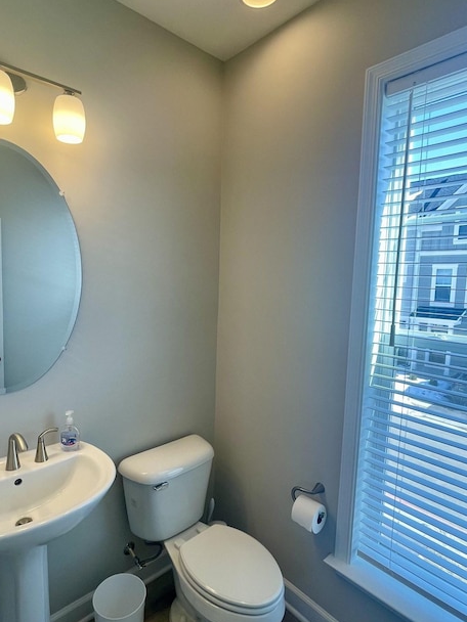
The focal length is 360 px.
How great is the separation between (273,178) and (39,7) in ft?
3.50

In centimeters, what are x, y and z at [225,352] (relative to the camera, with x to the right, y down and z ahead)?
(-5, 22, 191)

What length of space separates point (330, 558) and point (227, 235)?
4.96ft

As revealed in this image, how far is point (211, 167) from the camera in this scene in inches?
72.0

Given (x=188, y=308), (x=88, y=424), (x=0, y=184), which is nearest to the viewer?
(x=0, y=184)

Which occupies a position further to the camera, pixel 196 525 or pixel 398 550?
pixel 196 525

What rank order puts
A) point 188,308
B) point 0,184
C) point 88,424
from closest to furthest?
point 0,184
point 88,424
point 188,308

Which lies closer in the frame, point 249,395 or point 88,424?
point 88,424

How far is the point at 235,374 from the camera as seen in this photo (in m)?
1.86

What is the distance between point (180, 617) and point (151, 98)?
2.28 m

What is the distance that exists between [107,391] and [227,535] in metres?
0.81

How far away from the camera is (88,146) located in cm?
137

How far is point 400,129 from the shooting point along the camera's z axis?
1.32 meters

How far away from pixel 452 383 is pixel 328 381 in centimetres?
42

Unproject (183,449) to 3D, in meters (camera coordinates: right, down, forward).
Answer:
(-0.24, 0.65, 1.65)

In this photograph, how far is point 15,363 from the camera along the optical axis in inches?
48.1

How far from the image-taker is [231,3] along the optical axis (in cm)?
145

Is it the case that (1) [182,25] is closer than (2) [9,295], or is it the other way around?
(2) [9,295]

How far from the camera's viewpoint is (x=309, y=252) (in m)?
1.54

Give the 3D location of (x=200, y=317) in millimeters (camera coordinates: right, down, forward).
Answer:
(-183, 37, 1851)

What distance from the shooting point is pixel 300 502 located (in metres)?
1.50

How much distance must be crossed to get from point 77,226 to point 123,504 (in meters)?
1.26

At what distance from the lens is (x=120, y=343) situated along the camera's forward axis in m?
1.53
